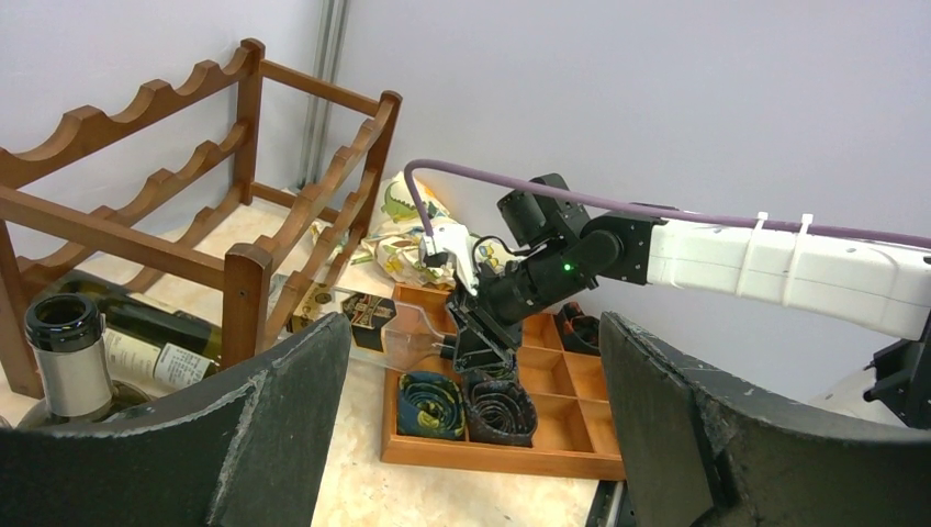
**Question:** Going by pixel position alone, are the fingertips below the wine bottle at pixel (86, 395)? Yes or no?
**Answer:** no

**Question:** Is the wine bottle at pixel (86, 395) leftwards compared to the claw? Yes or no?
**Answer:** yes

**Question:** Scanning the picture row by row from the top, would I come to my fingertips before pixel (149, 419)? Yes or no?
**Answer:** yes

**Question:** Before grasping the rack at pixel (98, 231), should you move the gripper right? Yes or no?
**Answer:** no

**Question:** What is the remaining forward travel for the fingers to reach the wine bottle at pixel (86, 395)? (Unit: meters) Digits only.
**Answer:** 0.028

